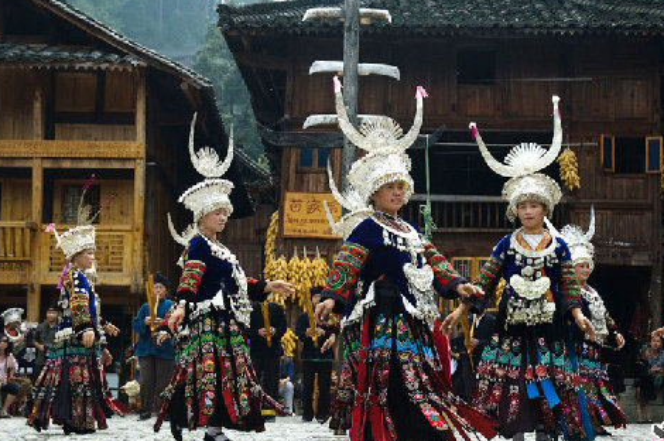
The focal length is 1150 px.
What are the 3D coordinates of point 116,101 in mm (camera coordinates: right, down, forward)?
(-4834, -2679, 26015)

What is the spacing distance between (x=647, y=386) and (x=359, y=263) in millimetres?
11143

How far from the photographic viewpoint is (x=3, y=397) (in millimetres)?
19488

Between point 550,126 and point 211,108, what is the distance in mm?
7430

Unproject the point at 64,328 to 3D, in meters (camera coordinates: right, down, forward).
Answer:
(-2.73, 1.10, 11.85)

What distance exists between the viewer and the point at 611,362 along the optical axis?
44.2ft

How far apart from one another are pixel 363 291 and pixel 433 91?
55.6 feet

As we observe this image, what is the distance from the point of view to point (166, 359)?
15.8 m

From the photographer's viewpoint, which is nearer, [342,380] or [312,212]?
[342,380]

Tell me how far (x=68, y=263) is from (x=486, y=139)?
14.2 m

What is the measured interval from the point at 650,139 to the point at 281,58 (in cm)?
784

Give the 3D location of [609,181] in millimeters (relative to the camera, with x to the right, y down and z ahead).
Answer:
(5722, -801, 23656)

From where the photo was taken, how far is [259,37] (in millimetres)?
23376

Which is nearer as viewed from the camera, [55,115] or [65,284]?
[65,284]

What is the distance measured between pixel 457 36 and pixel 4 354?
10.6m

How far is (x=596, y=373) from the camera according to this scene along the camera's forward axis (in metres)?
11.1

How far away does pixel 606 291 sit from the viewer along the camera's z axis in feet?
90.2

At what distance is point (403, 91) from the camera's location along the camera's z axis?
24367mm

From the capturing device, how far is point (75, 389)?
466 inches

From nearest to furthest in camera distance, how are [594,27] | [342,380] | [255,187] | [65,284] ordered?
1. [342,380]
2. [65,284]
3. [594,27]
4. [255,187]

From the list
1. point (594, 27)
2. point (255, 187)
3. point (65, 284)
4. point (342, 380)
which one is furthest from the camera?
point (255, 187)

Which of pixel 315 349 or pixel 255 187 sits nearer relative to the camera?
pixel 315 349

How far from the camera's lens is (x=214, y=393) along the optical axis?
927cm
